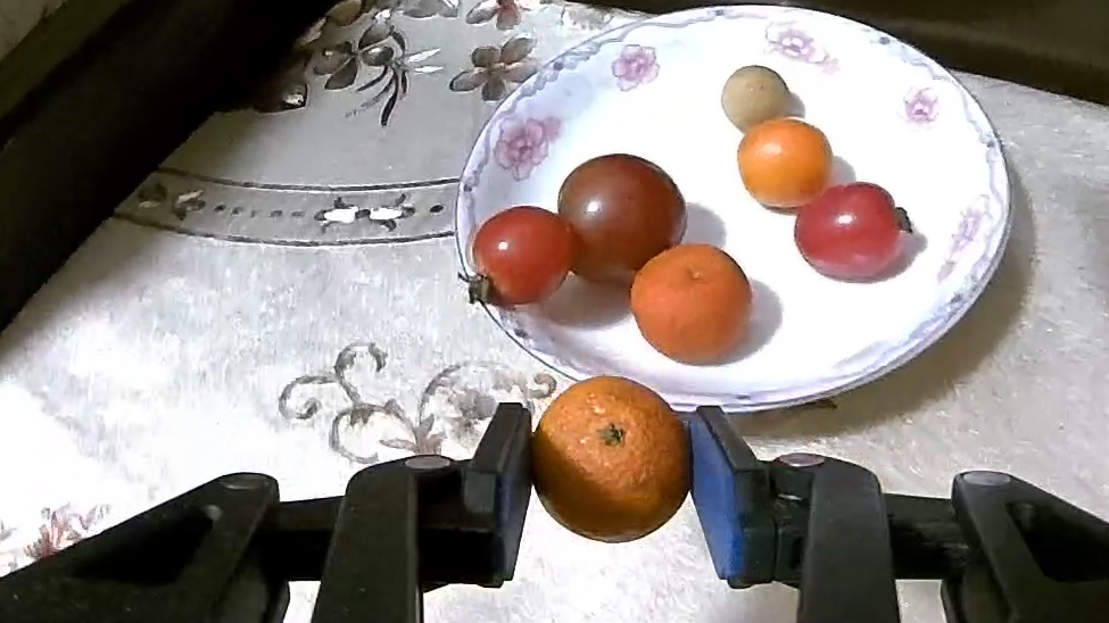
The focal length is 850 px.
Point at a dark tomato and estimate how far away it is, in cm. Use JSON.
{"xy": [620, 213], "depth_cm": 25.3}
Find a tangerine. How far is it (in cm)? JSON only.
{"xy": [611, 456], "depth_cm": 12.9}
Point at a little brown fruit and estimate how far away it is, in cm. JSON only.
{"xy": [759, 96], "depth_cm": 30.2}
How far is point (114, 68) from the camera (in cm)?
35.0
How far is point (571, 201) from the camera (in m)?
0.259
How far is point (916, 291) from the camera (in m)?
0.243
